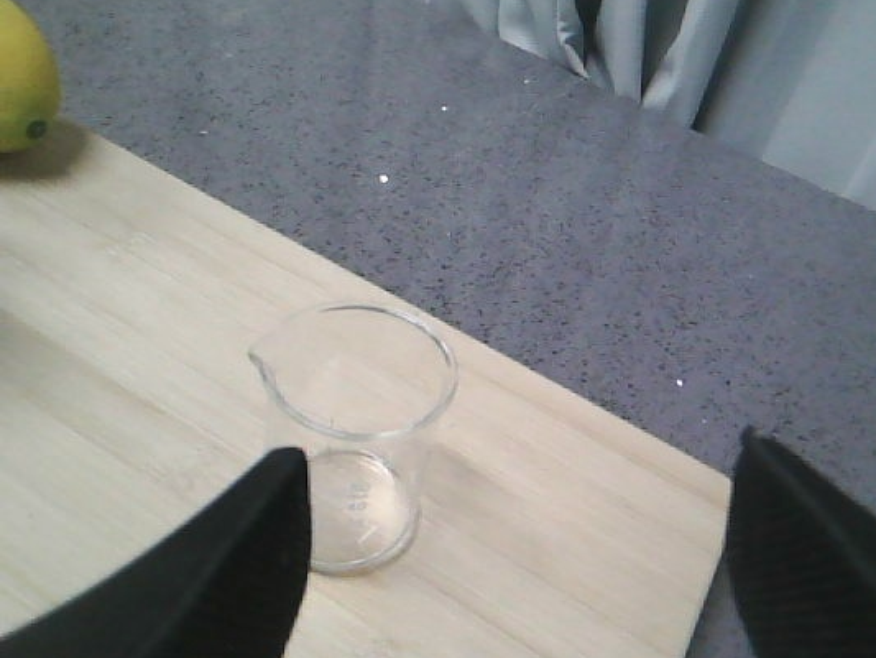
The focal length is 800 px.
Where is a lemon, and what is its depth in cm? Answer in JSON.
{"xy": [30, 92], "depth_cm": 31.2}
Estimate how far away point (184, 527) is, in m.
0.090
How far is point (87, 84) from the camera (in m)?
0.430
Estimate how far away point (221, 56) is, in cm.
49.3
